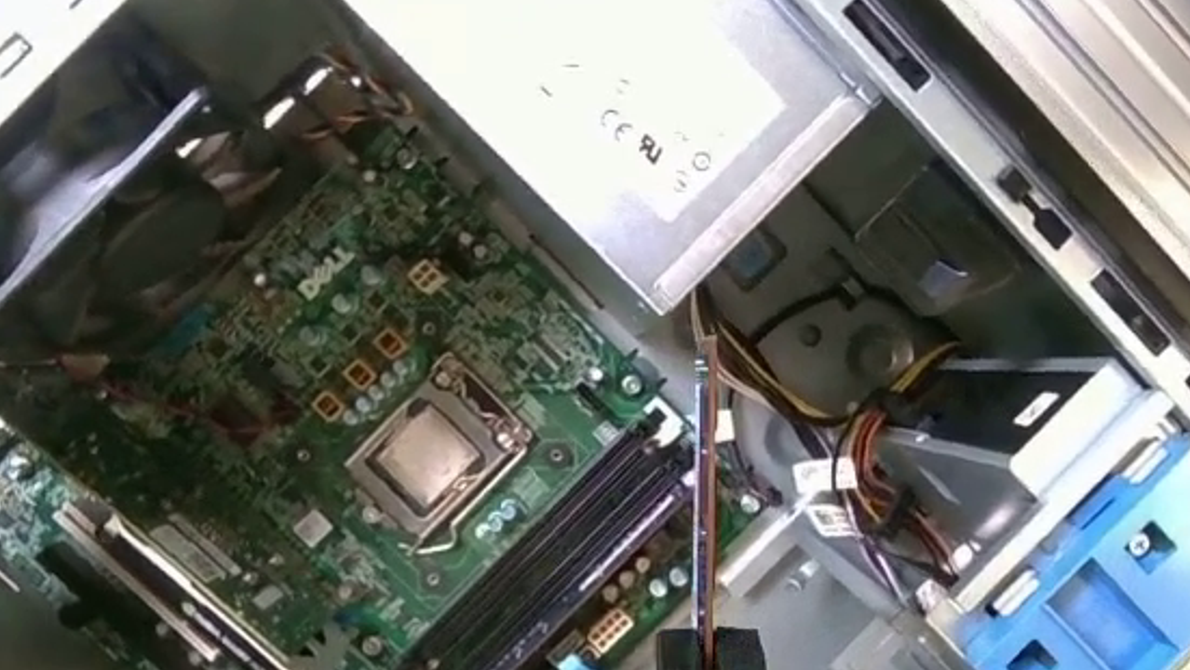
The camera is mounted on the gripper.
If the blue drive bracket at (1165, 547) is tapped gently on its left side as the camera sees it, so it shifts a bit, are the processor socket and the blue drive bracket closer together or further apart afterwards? Further apart
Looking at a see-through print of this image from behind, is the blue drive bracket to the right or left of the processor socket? Left
